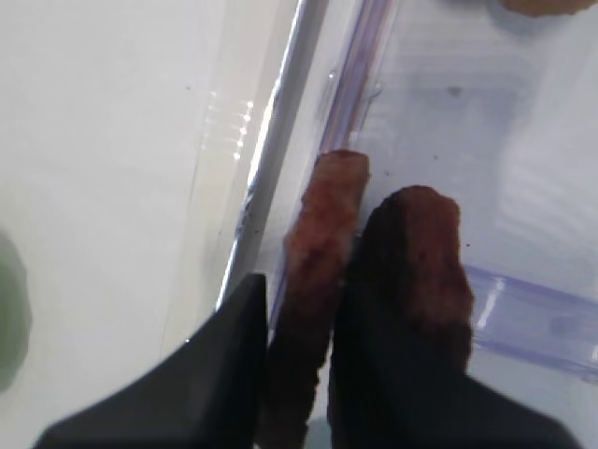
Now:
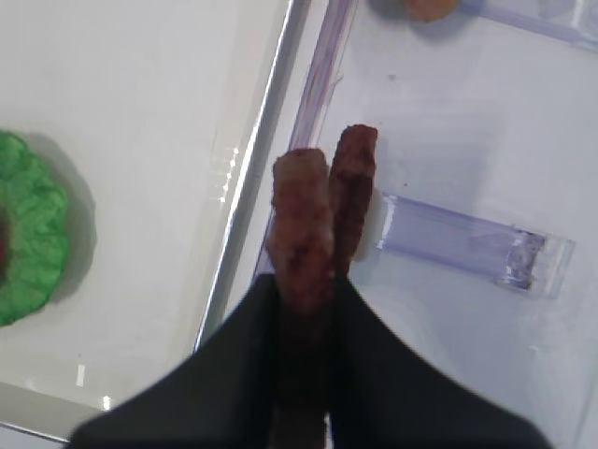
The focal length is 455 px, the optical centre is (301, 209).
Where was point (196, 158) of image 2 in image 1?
[167, 208]
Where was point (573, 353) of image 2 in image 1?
out of view
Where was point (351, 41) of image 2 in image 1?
[398, 34]
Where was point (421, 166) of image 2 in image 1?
[494, 221]
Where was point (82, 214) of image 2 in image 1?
[8, 285]
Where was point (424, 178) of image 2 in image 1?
[498, 237]
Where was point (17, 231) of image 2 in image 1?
out of view
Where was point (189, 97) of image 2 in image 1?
[153, 120]
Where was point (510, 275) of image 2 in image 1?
out of view
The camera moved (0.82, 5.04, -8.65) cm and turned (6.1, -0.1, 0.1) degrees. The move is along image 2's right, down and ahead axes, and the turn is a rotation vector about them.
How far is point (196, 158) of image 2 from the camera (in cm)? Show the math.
Match in image 1: (167, 208)
Lens distortion: small
Without the rotation = (167, 208) rotated by (-6.1, 0.1, -0.1) degrees = (167, 257)
Shift in y = 257 - 158 = 99 px
Pixels from centre = 257 - 209 = 48 px
Depth = (focal length · move down - pixels from centre · move ahead) / shift = (455 · 5.04 - 48 · (-8.65)) / 99 = (2293.2 - (-415.2)) / 99 = 2708.4 / 99 = 27.4 cm
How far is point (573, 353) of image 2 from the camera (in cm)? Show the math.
Match in image 1: out of view, so can't triangulate
Estimated depth ≈ 28.6 cm
